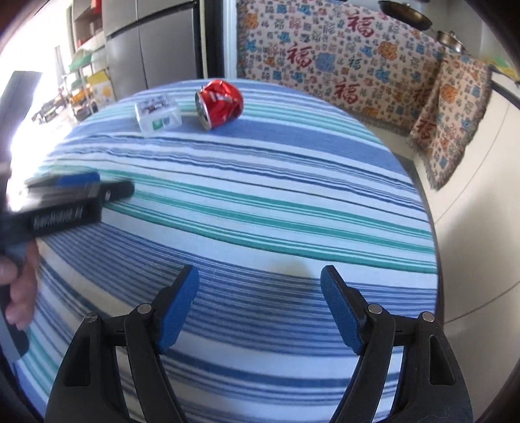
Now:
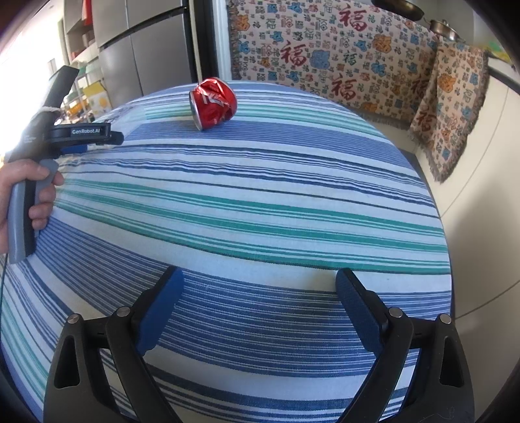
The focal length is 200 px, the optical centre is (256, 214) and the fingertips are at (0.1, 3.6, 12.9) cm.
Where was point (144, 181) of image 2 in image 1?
[154, 172]
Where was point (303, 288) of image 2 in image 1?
[301, 275]
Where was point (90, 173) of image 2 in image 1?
[99, 162]
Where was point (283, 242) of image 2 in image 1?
[283, 234]
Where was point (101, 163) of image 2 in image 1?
[110, 152]
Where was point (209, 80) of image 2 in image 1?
[216, 80]
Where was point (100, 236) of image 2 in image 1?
[111, 223]
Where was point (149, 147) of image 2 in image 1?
[158, 139]
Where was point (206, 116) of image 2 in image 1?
[214, 114]
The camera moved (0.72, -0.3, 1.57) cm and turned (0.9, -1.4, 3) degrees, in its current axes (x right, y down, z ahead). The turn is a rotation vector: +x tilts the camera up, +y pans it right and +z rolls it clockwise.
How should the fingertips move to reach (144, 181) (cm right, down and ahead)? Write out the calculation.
In image 1: (154, 172)
Lens distortion: too large to triangulate
Depth by eye ≈ 18.0 cm
Right of the camera ≈ -11.5 cm
Down from the camera ≈ -3.4 cm
From the fingertips = (right, down, depth) - fingertips = (-11.5, -3.4, 18.0) - (0.1, 3.6, 12.9) = (-11.6, -7.0, 5.1) cm
Between the fingers? no
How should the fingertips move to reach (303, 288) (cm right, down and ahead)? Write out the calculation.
In image 1: (301, 275)
Lens distortion: too large to triangulate
Depth by eye ≈ 11.7 cm
Right of the camera ≈ 2.9 cm
Down from the camera ≈ 4.6 cm
From the fingertips = (right, down, depth) - fingertips = (2.9, 4.6, 11.7) - (0.1, 3.6, 12.9) = (2.8, 1.0, -1.2) cm
Between the fingers? maybe
